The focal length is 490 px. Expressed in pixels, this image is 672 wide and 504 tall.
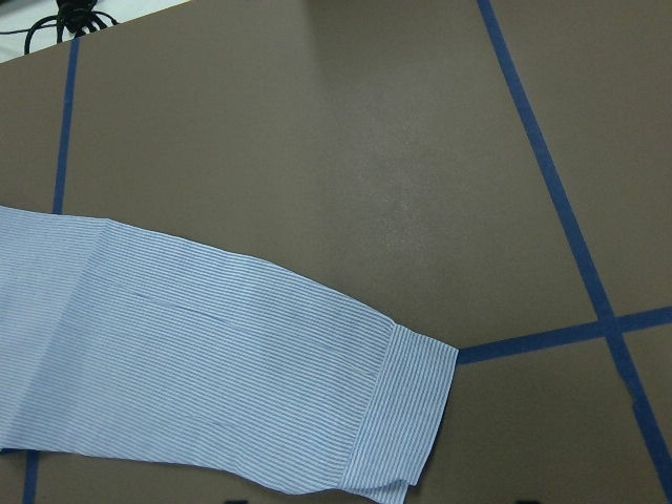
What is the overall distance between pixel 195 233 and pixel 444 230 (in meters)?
0.193

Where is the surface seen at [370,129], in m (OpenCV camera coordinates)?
(0.026, -0.096, 0.387)

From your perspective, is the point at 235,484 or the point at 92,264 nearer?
the point at 235,484

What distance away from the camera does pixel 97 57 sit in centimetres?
49.1

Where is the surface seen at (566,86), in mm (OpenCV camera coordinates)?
(171, -123, 363)

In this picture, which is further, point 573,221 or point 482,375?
point 573,221

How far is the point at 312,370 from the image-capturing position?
0.325 metres

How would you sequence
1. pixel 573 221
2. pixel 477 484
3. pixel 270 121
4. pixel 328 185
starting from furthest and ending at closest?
pixel 270 121
pixel 328 185
pixel 573 221
pixel 477 484

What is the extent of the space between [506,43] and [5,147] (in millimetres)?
470

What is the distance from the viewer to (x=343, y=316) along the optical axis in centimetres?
33.1

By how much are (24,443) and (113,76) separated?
13.19 inches

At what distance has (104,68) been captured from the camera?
0.482m

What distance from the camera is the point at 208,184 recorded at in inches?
15.79

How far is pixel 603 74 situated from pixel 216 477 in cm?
39.4

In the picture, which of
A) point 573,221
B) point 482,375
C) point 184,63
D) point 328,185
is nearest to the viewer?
point 482,375

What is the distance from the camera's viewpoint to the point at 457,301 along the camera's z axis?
321 mm

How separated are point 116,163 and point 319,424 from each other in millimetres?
292

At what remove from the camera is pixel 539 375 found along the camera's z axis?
29.4 centimetres

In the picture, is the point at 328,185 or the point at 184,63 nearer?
the point at 328,185

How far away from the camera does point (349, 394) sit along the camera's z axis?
1.029 feet

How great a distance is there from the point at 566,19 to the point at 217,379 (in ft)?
1.259

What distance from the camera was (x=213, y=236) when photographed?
38.1cm

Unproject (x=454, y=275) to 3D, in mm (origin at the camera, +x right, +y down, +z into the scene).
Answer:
(79, 17, 328)
